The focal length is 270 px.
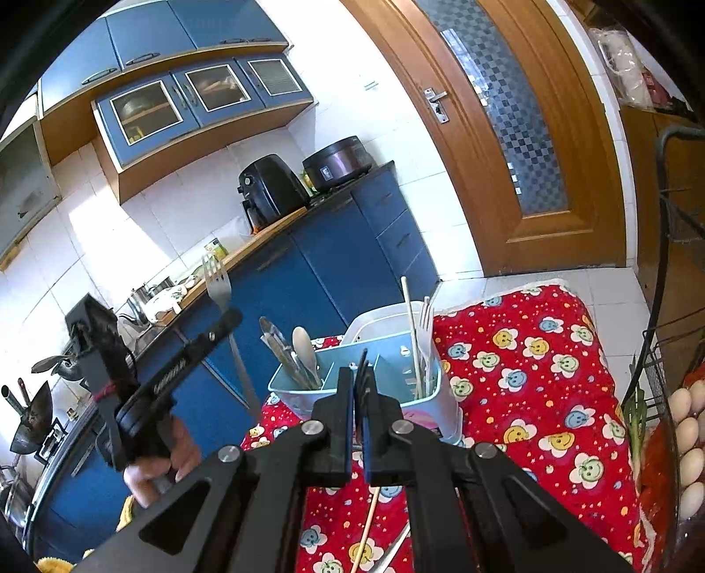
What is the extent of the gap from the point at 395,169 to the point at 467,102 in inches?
21.63

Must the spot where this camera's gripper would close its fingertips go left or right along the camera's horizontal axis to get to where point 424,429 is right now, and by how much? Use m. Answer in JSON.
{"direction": "right", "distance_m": 0.022}

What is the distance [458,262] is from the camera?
1477mm

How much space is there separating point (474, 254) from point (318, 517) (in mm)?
1446

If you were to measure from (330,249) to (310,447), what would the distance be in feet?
3.089

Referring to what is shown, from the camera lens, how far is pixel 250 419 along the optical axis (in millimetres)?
721

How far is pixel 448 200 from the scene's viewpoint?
126.3cm

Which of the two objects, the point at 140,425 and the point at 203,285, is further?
the point at 203,285

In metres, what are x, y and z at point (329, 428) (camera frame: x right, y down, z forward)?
(-0.008, 0.040, 0.082)

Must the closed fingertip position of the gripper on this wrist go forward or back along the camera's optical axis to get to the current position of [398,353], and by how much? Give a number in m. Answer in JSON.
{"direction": "forward", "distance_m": 0.151}

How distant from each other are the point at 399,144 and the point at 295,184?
0.583 metres

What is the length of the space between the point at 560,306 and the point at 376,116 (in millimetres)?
1274

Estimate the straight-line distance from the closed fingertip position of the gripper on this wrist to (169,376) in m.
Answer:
0.123

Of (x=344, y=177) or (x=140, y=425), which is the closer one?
(x=140, y=425)

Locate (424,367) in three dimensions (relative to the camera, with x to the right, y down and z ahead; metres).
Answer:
(0.072, 0.063, 0.264)

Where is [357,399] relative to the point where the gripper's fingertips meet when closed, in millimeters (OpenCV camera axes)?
(1, 2, -23)

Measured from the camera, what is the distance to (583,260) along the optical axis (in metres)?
0.975

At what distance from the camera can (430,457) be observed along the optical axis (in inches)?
2.59

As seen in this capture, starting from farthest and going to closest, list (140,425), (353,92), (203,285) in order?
(353,92) > (203,285) > (140,425)

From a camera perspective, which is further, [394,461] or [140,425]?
[140,425]

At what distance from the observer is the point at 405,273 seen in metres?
1.340

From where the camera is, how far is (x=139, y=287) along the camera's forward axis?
0.835 metres

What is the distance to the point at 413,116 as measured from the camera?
1.041 meters

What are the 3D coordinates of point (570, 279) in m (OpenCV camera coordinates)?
(1.089, -0.136, 1.030)

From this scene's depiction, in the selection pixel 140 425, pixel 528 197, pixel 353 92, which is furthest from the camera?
pixel 353 92

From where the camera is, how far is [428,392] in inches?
10.13

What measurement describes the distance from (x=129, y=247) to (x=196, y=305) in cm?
62.3
